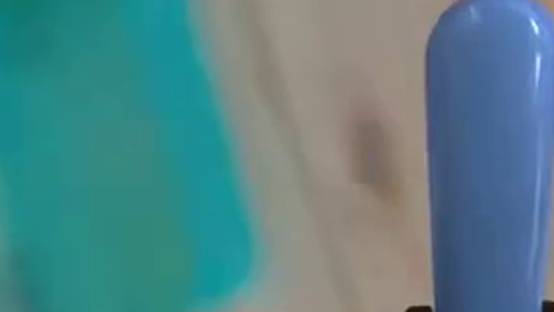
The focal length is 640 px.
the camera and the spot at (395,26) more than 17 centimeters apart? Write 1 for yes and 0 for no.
1
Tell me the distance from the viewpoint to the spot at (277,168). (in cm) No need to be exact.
27
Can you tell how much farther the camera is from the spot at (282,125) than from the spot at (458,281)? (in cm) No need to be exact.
19
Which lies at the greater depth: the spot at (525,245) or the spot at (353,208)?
spot at (353,208)
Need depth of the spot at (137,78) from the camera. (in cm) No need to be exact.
30
